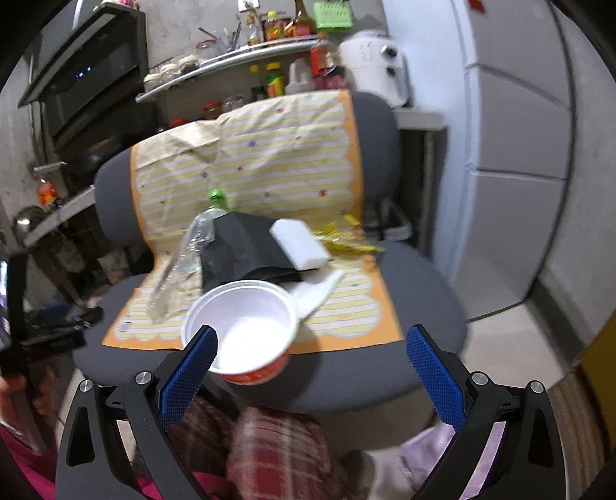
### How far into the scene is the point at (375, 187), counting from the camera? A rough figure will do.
about 0.50 m

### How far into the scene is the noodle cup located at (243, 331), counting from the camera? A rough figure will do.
about 0.32 m

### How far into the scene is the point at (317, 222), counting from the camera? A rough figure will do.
about 0.56 m

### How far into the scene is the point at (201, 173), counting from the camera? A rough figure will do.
about 0.49 m

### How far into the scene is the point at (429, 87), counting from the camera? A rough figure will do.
about 0.52 m

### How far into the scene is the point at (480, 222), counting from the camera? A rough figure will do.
about 0.52 m

